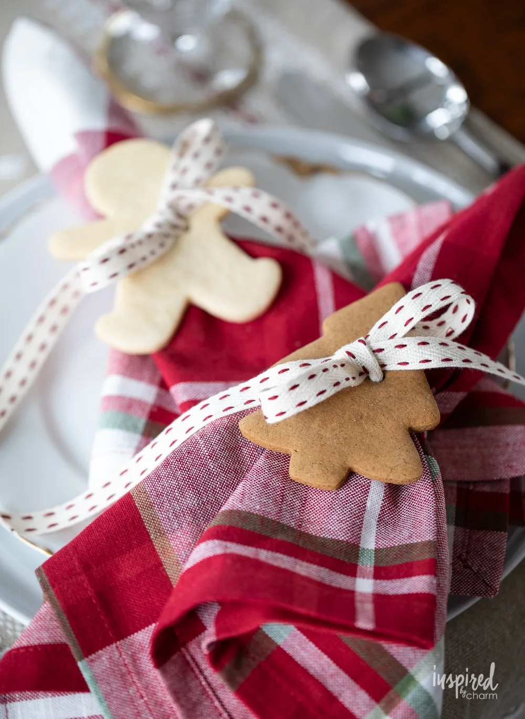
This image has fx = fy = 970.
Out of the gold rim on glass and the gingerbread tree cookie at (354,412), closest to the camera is the gingerbread tree cookie.
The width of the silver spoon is 4.4cm.
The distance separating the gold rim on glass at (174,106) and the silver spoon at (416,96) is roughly 11.8cm.
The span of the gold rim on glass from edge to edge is 7.7cm.
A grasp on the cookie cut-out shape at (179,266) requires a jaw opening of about 7.7cm.
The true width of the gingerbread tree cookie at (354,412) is 6.8cm.
